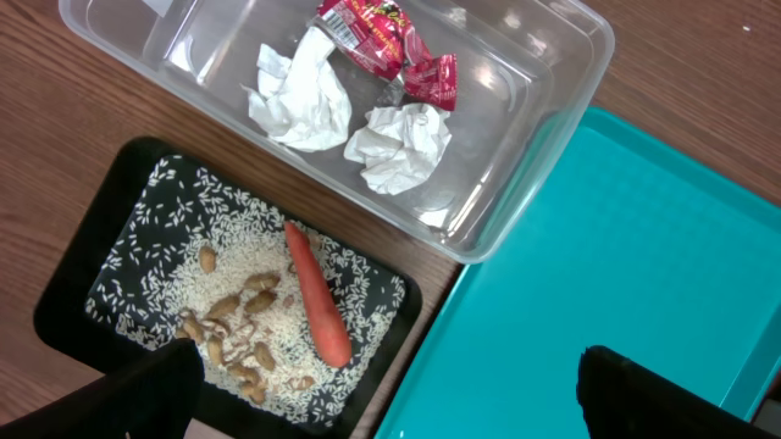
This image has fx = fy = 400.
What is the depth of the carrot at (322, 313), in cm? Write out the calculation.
Physical size ~ 12.6 cm
Edges: (292, 224), (340, 366)
Size in pixels = sqrt((340 - 292)**2 + (366 - 224)**2) = 150 px
Distance from the camera = focal length * physical size / size in pixels = 400 * 12.6 / 150 = 33.6 cm
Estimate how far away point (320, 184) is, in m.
0.354
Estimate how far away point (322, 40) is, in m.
0.297
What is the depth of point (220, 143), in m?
0.347
